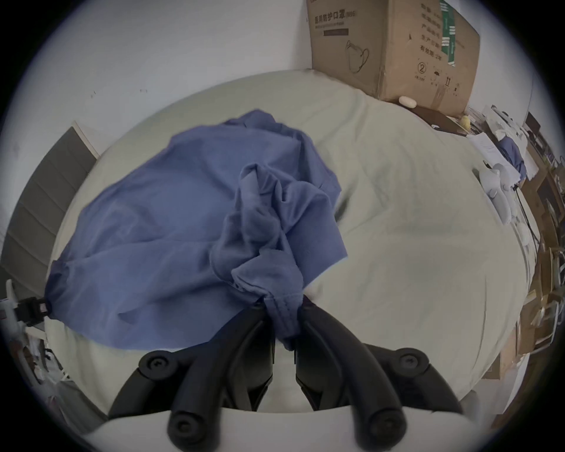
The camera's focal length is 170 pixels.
| point column 277, row 278 depth | 9.8 cm |
| point column 170, row 280 depth | 12.4 cm |
| point column 154, row 202 depth | 18.0 cm |
| point column 306, row 173 depth | 15.7 cm |
| point column 161, row 251 depth | 14.0 cm |
